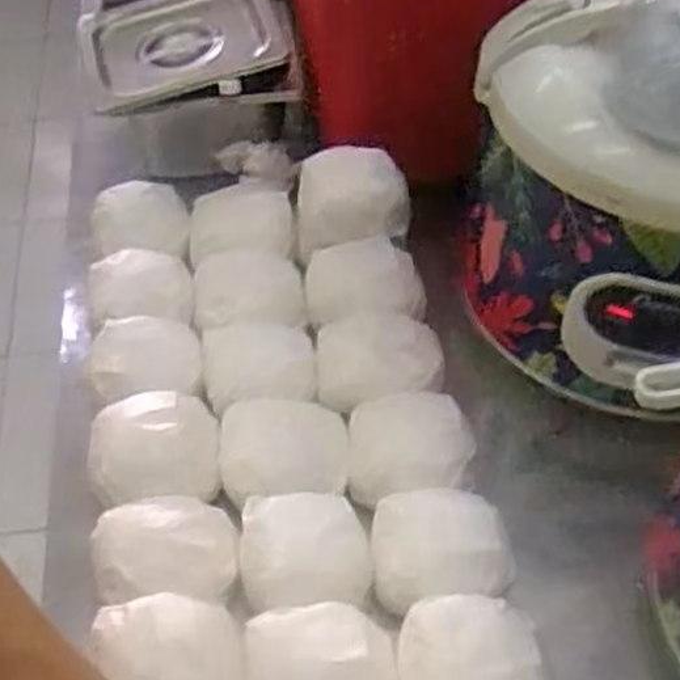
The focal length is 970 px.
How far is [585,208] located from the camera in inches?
23.38

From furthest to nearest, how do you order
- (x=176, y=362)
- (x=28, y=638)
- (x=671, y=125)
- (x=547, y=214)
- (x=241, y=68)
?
(x=241, y=68), (x=176, y=362), (x=547, y=214), (x=671, y=125), (x=28, y=638)

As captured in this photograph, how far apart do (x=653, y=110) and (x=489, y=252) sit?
158 mm

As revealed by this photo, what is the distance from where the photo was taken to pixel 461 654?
21.87 inches

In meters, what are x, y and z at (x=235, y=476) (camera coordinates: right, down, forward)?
(-0.069, 0.088, 0.629)

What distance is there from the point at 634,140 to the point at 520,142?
0.073 meters

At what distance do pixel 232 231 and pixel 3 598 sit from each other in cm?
41.2

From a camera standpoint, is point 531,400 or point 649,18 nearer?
point 649,18

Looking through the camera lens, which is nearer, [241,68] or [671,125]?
[671,125]

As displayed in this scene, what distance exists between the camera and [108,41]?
0.828m

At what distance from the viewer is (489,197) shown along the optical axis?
646 millimetres

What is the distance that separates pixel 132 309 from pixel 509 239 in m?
0.284

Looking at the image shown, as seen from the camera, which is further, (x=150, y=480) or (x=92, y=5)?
(x=92, y=5)

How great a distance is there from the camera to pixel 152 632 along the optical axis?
54.3cm

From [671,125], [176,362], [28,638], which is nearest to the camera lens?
[28,638]

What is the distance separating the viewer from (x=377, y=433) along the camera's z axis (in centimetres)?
65.5

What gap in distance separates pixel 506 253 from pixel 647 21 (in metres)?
0.170

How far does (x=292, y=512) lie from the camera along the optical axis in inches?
23.73

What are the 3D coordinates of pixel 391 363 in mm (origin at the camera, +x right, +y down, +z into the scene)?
(33, 16, 683)

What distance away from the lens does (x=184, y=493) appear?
2.045 ft

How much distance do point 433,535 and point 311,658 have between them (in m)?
0.107

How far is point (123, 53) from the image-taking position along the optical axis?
2.712 ft

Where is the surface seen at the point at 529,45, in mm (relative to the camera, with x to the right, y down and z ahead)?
(115, -182, 617)
